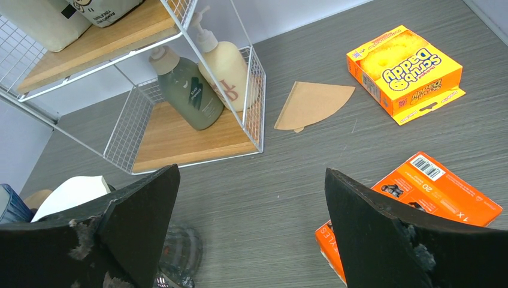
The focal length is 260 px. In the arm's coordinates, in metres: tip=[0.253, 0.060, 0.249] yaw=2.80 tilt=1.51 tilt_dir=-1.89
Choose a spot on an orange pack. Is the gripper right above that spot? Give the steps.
Orange pack: pixel (422, 184)
Going straight down, the gripper lands at: (326, 257)
Gap right in the picture ~ 0.130 m
Gap up in the picture ~ 0.068 m
Picture right, in the arm's axes = (cos(yaw), sin(yaw)) = (cos(2.80), sin(2.80)) = (-0.942, 0.335)
Picture up, in the arm's axes = (-sin(yaw), cos(yaw)) = (-0.335, -0.942)
Move = gap right * picture right + gap up * picture up = 0.130 * (-0.942, 0.335) + 0.068 * (-0.335, -0.942) = (-0.145, -0.021) m
New position = tip + move = (0.253, 0.060) + (-0.145, -0.021) = (0.108, 0.039) m
Distance to move = sqrt((-0.145)**2 + (-0.021)**2) = 0.147 m
Lined up (within 0.02 m)? 0.147 >= 0.02, so no
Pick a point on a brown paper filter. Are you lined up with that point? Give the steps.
Brown paper filter: pixel (314, 101)
Going straight down, the gripper lands at: (326, 257)
Gap right in the picture ~ 0.020 m (measured parallel to the ground, though from here the point appears left of the landing spot)
Gap up in the picture ~ 0.265 m
Picture right, in the arm's axes = (cos(yaw), sin(yaw)) = (cos(2.80), sin(2.80)) = (-0.942, 0.335)
Picture up, in the arm's axes = (-sin(yaw), cos(yaw)) = (-0.335, -0.942)
Move = gap right * picture right + gap up * picture up = 0.020 * (-0.942, 0.335) + 0.265 * (-0.335, -0.942) = (-0.108, -0.243) m
New position = tip + move = (0.253, 0.060) + (-0.108, -0.243) = (0.145, -0.183) m
Distance to move = sqrt((-0.108)**2 + (-0.243)**2) = 0.266 m
Lined up (within 0.02 m)? 0.266 >= 0.02, so no
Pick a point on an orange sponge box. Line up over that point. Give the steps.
Orange sponge box: pixel (408, 74)
Going straight down, the gripper lands at: (326, 257)
Gap right in the picture ~ 0.163 m
Gap up in the picture ~ 0.230 m
Picture right, in the arm's axes = (cos(yaw), sin(yaw)) = (cos(2.80), sin(2.80)) = (-0.942, 0.335)
Picture up, in the arm's axes = (-sin(yaw), cos(yaw)) = (-0.335, -0.942)
Move = gap right * picture right + gap up * picture up = 0.163 * (-0.942, 0.335) + 0.230 * (-0.335, -0.942) = (-0.231, -0.162) m
New position = tip + move = (0.253, 0.060) + (-0.231, -0.162) = (0.022, -0.102) m
Distance to move = sqrt((-0.231)**2 + (-0.162)**2) = 0.282 m
Lined up to begin with (within 0.02 m)? 0.282 >= 0.02, so no
